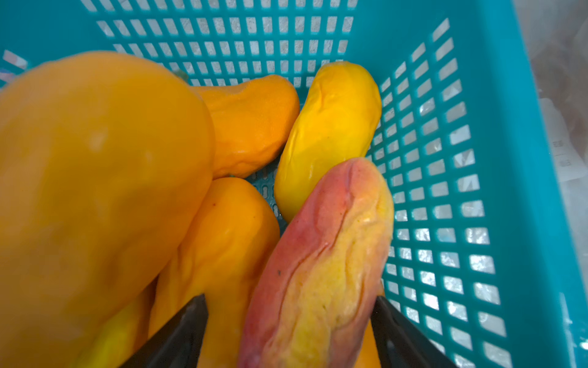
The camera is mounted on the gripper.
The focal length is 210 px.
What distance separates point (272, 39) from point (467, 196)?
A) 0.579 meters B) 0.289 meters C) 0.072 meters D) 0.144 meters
D
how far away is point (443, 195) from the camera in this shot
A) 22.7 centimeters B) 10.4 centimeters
B
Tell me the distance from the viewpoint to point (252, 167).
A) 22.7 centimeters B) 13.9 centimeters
B
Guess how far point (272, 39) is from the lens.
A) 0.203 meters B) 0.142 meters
B
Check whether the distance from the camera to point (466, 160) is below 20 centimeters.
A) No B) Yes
B
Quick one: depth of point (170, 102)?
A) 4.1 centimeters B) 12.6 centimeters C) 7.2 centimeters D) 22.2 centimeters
C
